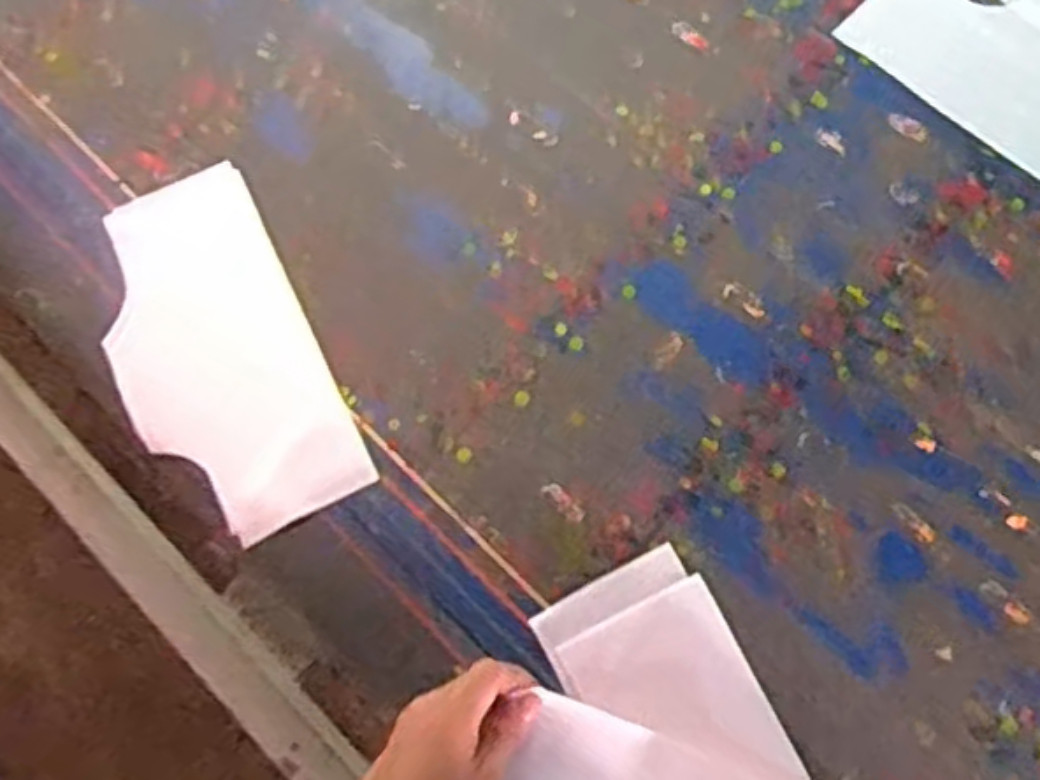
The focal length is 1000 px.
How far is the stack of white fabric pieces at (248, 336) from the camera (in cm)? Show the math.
Endpoints: (134, 198), (285, 527)
Actual size ≈ 26.9 cm
Size in pixels = √((285 - 134)² + (527 - 198)²) = 362 px
Depth = focal length × actual size / size in pixels = 1000 × 26.9 / 362 = 74.3 cm
